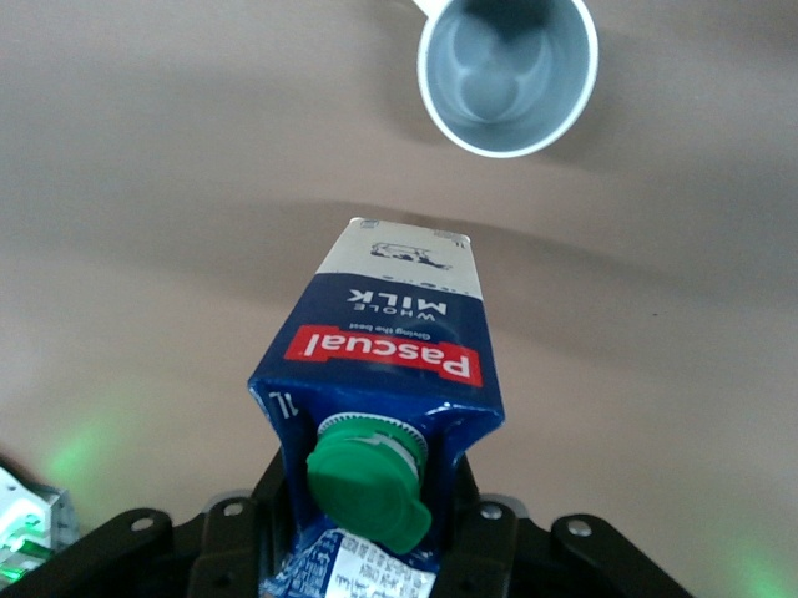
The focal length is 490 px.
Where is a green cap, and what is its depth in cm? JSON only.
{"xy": [367, 464], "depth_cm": 11.6}
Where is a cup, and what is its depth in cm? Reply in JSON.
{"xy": [508, 67], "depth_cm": 30.9}
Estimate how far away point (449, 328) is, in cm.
15.2
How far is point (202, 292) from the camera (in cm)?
41.3
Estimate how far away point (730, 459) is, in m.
0.437
